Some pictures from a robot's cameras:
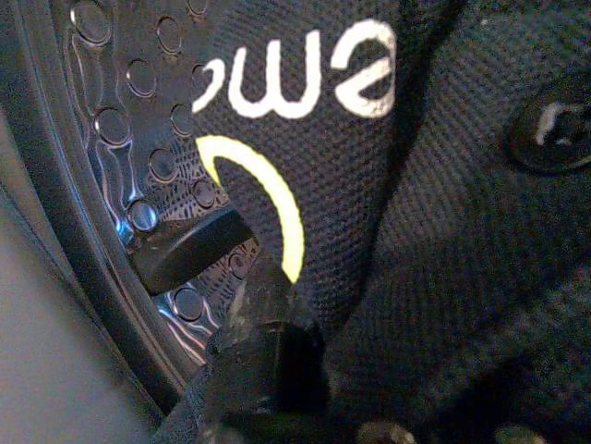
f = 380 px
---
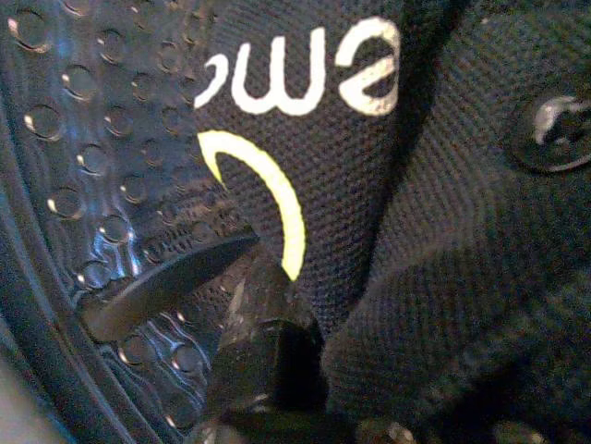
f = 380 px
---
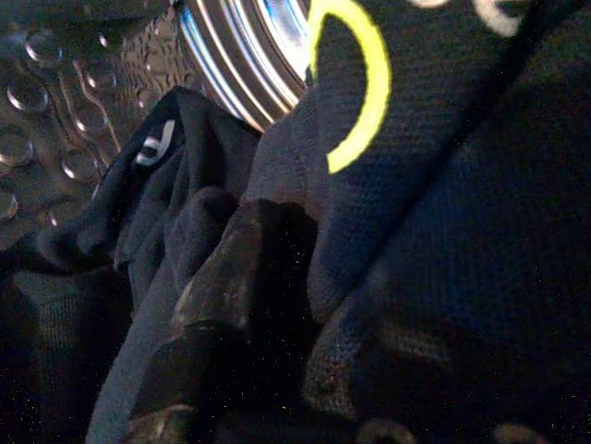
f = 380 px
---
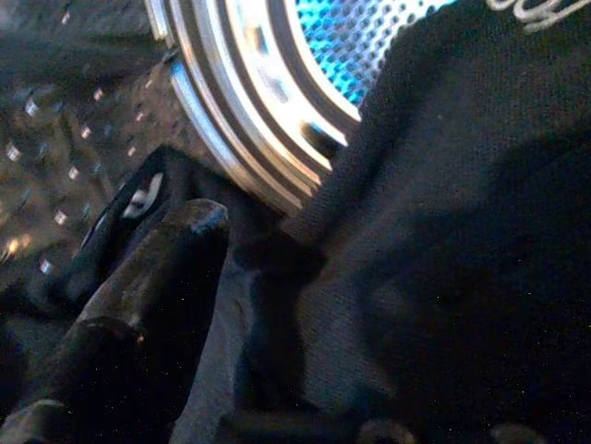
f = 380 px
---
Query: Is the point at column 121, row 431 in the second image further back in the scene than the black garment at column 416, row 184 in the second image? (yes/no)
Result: Yes.
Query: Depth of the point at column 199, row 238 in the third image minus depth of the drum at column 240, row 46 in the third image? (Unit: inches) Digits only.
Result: -11.7
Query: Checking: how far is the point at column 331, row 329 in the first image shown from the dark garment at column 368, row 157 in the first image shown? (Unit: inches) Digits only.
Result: 1.1
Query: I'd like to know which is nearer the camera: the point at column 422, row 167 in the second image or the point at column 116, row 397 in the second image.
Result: point at column 422, row 167 in the second image
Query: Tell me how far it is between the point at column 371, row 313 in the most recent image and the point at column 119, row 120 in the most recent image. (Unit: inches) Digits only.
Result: 14.6
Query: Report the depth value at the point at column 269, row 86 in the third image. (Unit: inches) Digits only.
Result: 16.7
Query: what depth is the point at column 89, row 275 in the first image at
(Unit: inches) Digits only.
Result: 7.3
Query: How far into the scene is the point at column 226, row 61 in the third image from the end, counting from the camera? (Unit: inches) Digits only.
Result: 2.4
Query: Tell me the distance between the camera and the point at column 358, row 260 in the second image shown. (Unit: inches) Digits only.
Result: 2.3
